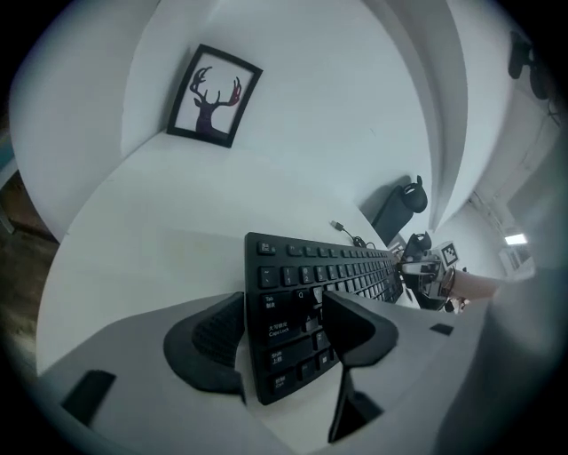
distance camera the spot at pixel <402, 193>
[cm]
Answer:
Maybe 63.2 centimeters.
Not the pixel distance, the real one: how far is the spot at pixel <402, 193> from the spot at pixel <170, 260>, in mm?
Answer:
My estimate is 989 millimeters.
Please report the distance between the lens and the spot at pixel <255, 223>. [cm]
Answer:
Somewhere near 19.1 centimeters.
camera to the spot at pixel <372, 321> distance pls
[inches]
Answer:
Estimated at 2.0 inches.
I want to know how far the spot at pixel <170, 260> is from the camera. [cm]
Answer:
It's about 9.8 centimeters away.
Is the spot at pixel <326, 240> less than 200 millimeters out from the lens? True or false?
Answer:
False.
